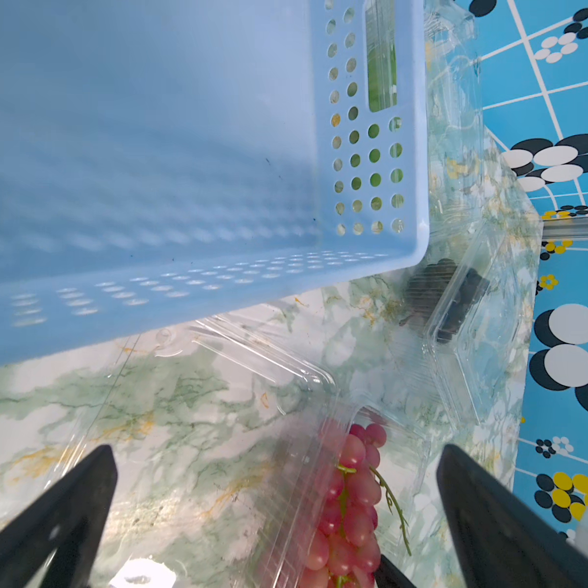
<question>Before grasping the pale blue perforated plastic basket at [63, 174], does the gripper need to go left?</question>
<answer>Yes</answer>
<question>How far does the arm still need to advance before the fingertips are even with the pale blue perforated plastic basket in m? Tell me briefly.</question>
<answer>0.098 metres forward.</answer>
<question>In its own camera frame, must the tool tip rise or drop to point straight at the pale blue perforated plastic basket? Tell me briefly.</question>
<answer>The gripper should go up.</answer>
